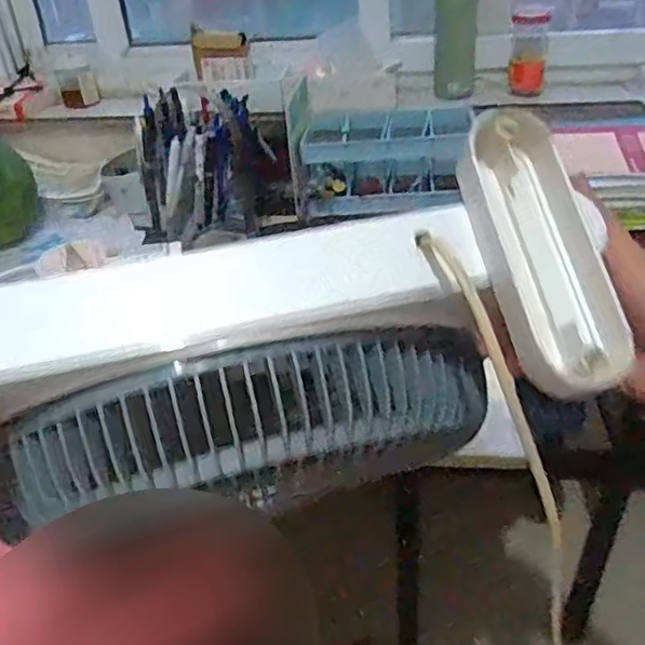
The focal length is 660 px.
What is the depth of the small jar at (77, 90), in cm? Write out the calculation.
Edges: (72, 67), (83, 108)
Actual size: about 7.6 cm
Size in pixels = sqrt((83 - 72)^2 + (108 - 67)^2) = 42 px
Depth = focal length * actual size / size in pixels = 660 * 7.6 / 42 = 119.4 cm
